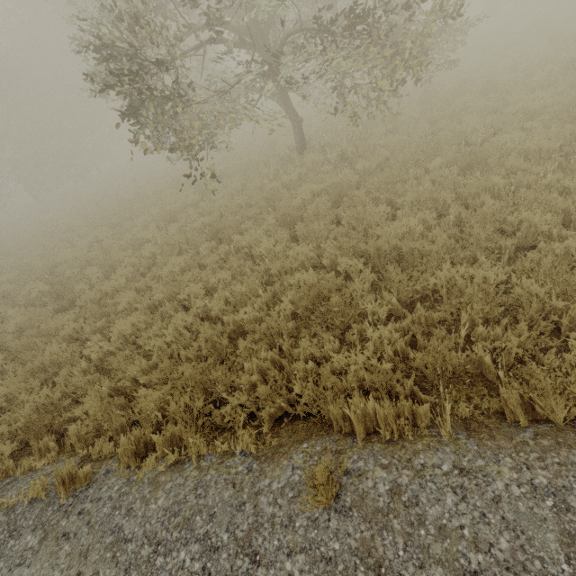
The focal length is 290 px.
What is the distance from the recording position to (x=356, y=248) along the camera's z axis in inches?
229

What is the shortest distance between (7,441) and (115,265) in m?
5.62

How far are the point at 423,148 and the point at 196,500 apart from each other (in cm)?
912

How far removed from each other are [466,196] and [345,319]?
3.82 meters

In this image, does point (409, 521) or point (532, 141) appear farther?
point (532, 141)

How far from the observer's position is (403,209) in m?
6.55

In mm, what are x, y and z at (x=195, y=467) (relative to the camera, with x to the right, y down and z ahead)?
(-1050, 2044, 3279)

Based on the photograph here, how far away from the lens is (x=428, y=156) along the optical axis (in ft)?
26.5

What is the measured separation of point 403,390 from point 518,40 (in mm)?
22870

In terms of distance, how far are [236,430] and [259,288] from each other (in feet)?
8.79

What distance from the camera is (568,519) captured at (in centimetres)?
201

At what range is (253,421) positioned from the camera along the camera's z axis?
3.96 m

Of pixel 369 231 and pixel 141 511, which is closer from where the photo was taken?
pixel 141 511

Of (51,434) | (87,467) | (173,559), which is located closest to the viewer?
(173,559)

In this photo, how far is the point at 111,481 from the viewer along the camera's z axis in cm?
342

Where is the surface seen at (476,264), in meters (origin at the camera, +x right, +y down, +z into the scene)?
(2.87, -0.36, 4.39)

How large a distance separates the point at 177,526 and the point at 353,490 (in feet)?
5.64

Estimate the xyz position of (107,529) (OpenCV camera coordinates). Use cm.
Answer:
(-184, 247, 294)

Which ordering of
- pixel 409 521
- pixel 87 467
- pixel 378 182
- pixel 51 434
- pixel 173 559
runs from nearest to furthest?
1. pixel 409 521
2. pixel 173 559
3. pixel 87 467
4. pixel 51 434
5. pixel 378 182

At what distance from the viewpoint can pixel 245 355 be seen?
4938 millimetres

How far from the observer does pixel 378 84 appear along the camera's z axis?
7586 millimetres

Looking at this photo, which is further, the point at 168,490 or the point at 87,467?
the point at 87,467
